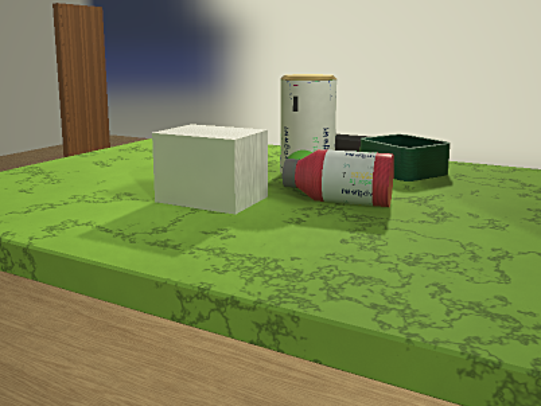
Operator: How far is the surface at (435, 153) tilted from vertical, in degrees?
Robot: 1
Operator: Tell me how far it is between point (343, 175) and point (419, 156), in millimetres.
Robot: 158
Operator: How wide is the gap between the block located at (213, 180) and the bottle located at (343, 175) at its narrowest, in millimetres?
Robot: 19
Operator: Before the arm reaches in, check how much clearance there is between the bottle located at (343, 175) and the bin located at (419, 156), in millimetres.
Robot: 85
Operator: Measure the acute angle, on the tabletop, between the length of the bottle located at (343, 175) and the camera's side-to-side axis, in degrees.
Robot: 18
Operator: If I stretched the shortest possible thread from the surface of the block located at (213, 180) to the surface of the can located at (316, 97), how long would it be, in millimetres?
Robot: 74
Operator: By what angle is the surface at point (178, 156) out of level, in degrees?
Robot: 90
